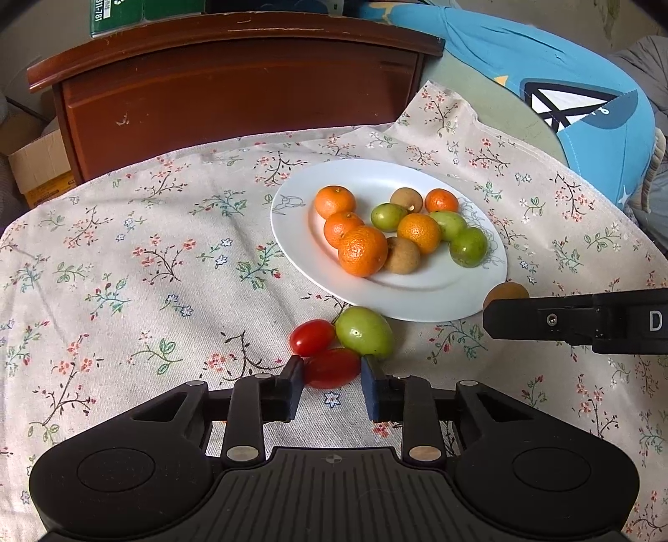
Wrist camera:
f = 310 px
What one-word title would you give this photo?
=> Fruit
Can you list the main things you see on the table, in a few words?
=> Plate, orange, green, brown and red fruits, patterned cloth
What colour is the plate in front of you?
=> Mostly white
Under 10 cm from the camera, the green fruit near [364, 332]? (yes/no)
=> no
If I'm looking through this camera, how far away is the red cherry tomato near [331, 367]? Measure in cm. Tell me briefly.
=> Depth: 15 cm.
